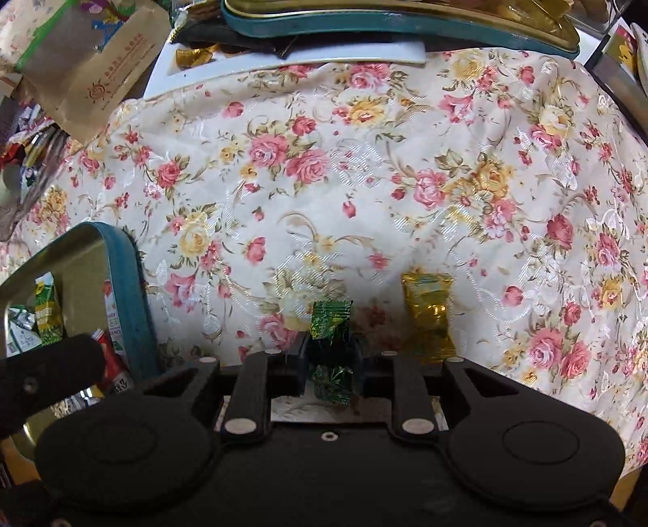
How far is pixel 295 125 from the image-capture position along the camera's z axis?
0.629 feet

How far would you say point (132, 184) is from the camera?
204 mm

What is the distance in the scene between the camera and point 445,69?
0.561 ft

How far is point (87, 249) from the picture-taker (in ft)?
0.661

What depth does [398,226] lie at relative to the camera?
6.97 inches

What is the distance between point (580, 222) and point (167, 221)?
29.9cm

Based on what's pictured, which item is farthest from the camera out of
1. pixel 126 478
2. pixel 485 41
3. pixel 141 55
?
pixel 141 55

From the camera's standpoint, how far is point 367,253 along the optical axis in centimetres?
17.5

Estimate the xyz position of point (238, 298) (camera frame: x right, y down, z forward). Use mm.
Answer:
(-59, 21, 184)

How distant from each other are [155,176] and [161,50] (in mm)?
144

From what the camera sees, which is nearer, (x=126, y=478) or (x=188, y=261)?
(x=126, y=478)

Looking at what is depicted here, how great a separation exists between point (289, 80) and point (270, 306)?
15.4 centimetres

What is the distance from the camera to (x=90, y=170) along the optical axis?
197mm

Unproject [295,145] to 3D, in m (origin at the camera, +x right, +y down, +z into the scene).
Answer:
(-0.024, -0.080, 0.189)

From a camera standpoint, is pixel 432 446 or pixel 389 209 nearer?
pixel 432 446

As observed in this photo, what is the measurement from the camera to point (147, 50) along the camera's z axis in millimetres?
191

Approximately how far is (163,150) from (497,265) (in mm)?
253

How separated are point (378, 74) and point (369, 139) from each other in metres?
0.053

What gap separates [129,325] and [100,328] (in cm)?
6.0

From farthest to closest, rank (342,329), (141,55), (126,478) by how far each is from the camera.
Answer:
(141,55)
(342,329)
(126,478)

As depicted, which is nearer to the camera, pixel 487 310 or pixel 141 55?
pixel 487 310

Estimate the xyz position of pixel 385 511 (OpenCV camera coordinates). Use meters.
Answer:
(0.008, 0.039, 0.035)

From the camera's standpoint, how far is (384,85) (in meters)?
0.182
